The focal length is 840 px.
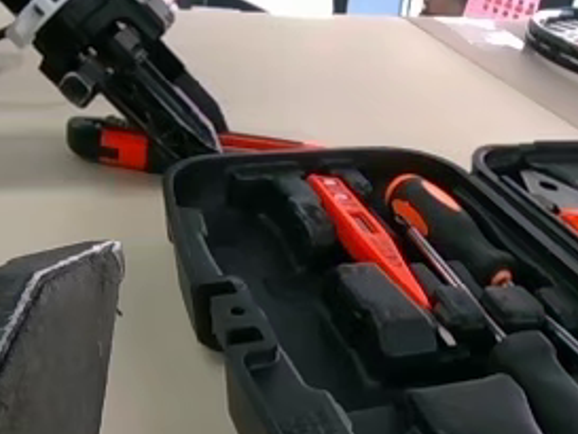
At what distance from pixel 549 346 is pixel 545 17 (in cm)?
52.5

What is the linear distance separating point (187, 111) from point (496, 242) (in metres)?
0.15

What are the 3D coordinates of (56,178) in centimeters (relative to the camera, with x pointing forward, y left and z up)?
(38.8, 10.6, 1.8)

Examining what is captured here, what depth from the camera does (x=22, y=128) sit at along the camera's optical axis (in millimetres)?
440

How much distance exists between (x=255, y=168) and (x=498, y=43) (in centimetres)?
44.4

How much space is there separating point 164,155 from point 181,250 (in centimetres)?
11.1

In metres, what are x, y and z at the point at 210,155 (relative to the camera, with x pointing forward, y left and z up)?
(0.355, 0.033, 0.026)

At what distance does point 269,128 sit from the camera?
478mm

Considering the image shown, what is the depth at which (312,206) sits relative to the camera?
338mm

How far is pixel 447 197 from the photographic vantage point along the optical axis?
0.35 metres

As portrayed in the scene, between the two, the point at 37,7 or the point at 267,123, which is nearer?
the point at 37,7

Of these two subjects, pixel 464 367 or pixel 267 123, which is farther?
pixel 267 123

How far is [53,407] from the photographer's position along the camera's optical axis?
7.7 cm

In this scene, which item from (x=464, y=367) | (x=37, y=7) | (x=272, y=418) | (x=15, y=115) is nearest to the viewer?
(x=272, y=418)

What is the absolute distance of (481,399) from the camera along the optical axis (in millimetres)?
240

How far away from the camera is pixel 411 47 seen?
2.276 ft

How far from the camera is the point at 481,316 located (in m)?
0.28

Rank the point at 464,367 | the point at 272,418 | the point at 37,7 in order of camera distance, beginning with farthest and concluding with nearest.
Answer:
the point at 37,7
the point at 464,367
the point at 272,418

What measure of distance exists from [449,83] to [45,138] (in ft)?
0.99

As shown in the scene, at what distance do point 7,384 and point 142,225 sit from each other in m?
0.29

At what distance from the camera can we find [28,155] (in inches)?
16.13

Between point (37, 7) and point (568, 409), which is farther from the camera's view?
point (37, 7)

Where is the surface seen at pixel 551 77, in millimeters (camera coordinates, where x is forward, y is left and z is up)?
(654, -207, 111)
